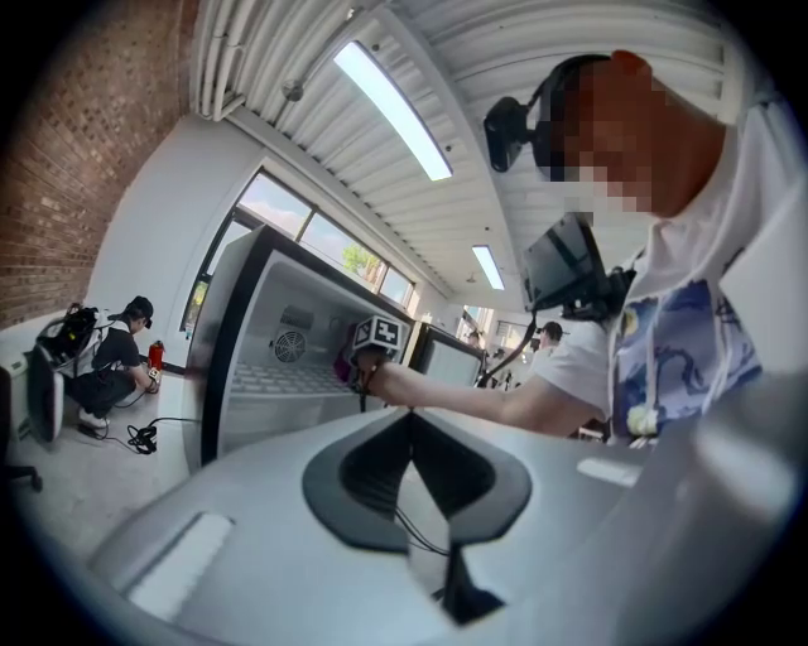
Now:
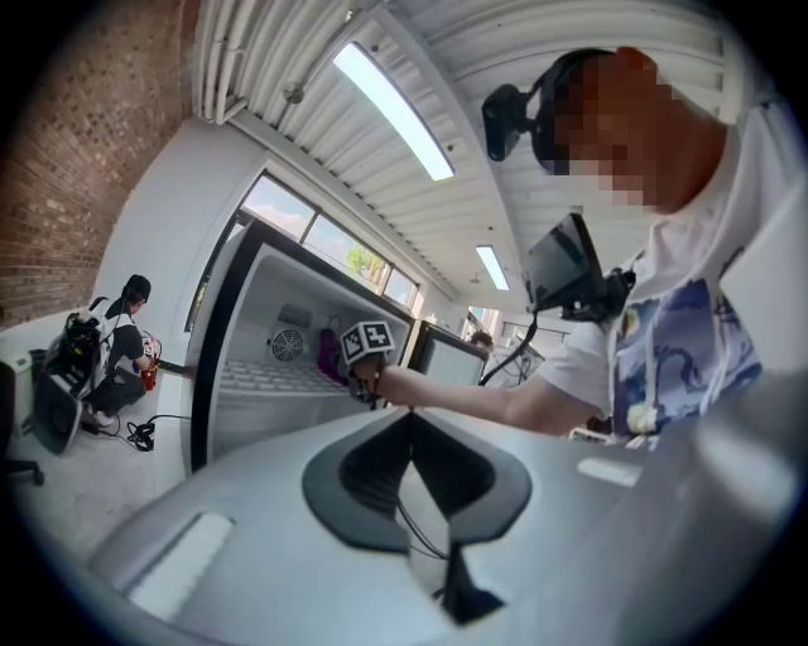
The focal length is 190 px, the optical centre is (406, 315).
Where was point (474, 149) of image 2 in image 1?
[472, 150]
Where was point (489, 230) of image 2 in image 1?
[485, 230]
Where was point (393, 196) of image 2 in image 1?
[390, 195]
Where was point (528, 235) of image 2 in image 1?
[524, 235]
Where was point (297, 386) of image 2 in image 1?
[301, 388]
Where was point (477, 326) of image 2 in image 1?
[472, 324]
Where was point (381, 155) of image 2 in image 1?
[379, 154]
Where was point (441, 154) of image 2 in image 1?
[439, 154]
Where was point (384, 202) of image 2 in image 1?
[381, 201]
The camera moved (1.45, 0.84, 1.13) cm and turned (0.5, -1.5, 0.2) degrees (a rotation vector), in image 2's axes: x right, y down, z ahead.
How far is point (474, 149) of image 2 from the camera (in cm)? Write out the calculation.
In image 1: (472, 150)
Lens distortion: too large to triangulate
Estimated depth ≈ 109.6 cm
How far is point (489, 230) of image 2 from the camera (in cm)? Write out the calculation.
In image 1: (485, 230)
Lens distortion: too large to triangulate
Estimated depth ≈ 223.5 cm
